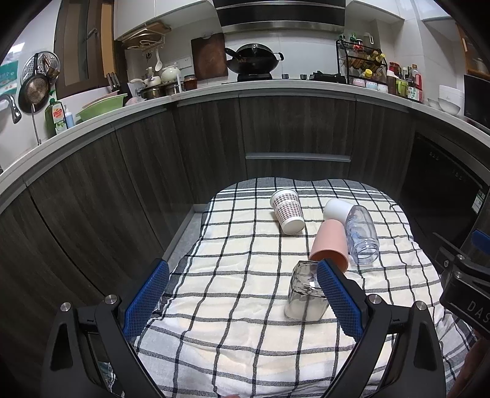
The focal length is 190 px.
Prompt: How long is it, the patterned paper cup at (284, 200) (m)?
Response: Around 0.110 m, longest side.

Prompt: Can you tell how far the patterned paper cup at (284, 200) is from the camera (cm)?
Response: Roughly 42.5 cm.

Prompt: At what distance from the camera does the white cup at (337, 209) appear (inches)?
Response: It's roughly 15.2 in from the lens.

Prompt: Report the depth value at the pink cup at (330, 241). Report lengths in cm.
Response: 29.8 cm or so.

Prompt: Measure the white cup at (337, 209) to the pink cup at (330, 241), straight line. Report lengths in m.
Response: Approximately 0.119 m.

